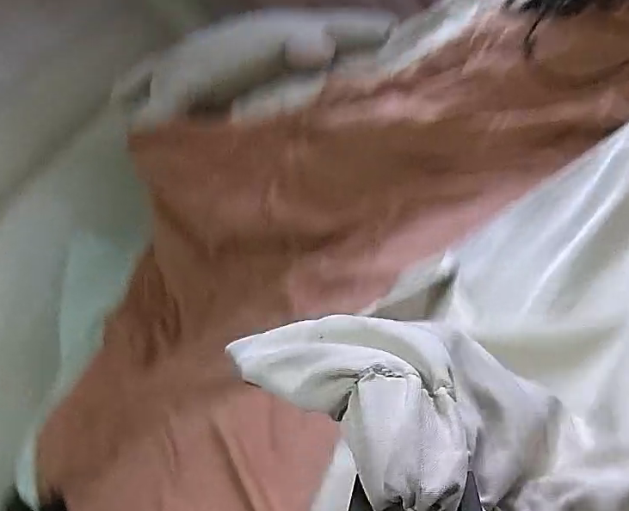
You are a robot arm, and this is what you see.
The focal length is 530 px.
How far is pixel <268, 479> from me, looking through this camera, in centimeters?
roughly 38.3 centimeters
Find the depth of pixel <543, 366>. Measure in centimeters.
roughly 27.1 centimeters
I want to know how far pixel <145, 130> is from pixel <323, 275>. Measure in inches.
roughly 20.6 inches
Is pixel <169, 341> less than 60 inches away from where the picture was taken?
yes
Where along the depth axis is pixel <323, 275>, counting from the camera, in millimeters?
roughly 583 millimeters
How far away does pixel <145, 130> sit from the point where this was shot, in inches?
roughly 35.9 inches
